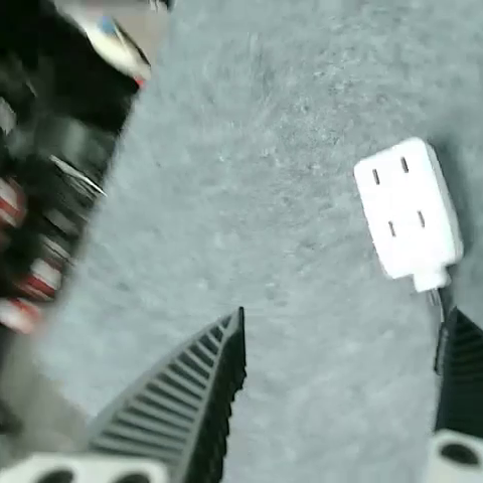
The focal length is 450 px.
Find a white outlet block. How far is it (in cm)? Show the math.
Location: (409, 222)
Edge pixels: (388, 148), (434, 289)
Size in pixels = √((434 − 388)² + (289 − 148)²) = 148 px
Real size ≈ 5.9 cm
Depth = focal length × real size ÷ size in pixels = 450 × 5.9 ÷ 148 = 17.9 cm
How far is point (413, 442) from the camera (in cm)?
18.3
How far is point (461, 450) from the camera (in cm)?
7.7
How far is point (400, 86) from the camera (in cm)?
20.4
